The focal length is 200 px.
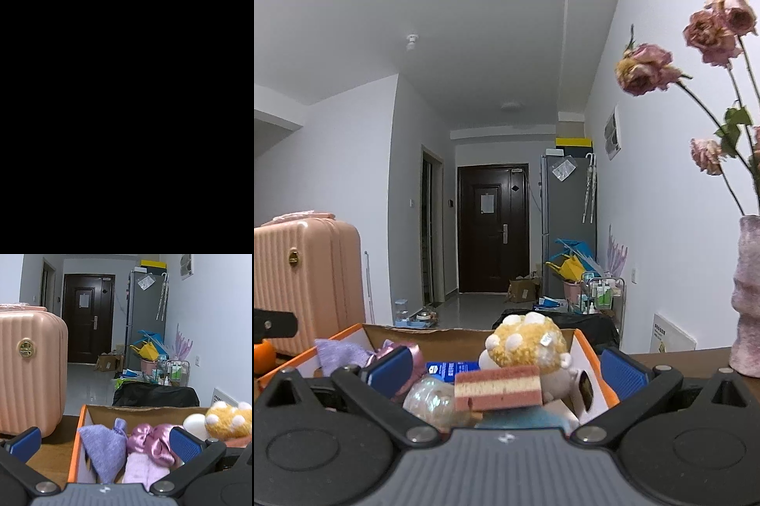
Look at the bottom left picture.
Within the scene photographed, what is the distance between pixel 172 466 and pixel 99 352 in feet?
14.951

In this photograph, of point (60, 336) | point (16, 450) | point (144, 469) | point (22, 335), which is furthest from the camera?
point (60, 336)

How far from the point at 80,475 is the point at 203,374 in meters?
1.608

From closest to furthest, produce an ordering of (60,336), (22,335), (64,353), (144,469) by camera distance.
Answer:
1. (144,469)
2. (22,335)
3. (60,336)
4. (64,353)

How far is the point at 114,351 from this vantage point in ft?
15.339

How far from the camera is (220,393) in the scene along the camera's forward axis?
131.8 cm

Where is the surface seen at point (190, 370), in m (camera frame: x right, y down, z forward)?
(0.637, -0.095, 1.900)

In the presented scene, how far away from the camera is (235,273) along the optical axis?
1067 mm

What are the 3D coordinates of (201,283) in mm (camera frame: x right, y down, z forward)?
(712, -870, 1603)

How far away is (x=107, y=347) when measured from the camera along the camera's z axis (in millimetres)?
4670

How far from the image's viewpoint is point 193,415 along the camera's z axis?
0.374 metres

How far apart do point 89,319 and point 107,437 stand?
14.696 feet

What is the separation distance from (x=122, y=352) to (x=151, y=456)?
425.9cm

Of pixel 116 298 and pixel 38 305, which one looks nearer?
pixel 38 305

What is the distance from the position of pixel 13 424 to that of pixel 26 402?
0.186ft

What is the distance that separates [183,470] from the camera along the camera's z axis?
71 millimetres

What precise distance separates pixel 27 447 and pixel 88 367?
4.349 meters

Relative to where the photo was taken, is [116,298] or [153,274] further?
[116,298]

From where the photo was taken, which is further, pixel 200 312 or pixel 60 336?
pixel 200 312

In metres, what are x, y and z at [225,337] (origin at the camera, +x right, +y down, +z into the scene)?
(0.714, -0.296, 1.295)

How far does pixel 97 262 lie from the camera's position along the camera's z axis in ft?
13.197

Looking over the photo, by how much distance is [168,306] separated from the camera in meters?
2.663

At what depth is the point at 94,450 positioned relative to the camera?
25.8cm
